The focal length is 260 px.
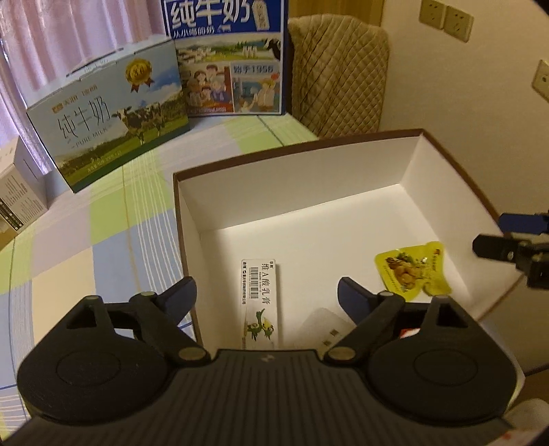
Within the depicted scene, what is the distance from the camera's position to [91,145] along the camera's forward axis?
1.170 ft

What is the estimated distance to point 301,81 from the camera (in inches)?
22.67

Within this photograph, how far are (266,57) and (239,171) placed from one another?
0.284 m

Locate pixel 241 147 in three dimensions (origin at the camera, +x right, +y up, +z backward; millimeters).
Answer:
(-49, 131, -453)

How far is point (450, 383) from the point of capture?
0.040m

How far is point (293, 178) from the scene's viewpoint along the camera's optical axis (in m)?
0.308

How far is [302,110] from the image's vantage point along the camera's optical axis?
0.627m

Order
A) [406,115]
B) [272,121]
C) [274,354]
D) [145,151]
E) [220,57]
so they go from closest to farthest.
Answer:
[274,354], [220,57], [145,151], [272,121], [406,115]

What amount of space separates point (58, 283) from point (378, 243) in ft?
1.574

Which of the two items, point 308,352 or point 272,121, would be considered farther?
point 272,121

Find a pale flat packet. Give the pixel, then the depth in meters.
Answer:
[322, 326], 0.241 meters

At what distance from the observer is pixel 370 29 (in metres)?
0.558

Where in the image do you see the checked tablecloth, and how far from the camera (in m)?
(102, 219), 0.356 m

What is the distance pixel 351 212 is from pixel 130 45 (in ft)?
1.548

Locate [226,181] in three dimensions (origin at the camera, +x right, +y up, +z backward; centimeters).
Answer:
(-4.6, 4.1, -27.7)

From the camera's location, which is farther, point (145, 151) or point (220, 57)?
point (145, 151)

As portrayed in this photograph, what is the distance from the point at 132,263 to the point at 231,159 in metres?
0.199

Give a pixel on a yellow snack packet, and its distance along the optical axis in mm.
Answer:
[412, 270], 284 mm

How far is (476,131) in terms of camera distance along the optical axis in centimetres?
51.6

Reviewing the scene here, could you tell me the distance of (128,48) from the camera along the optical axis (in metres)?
0.322

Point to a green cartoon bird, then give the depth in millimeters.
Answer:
[253, 329], 241 millimeters
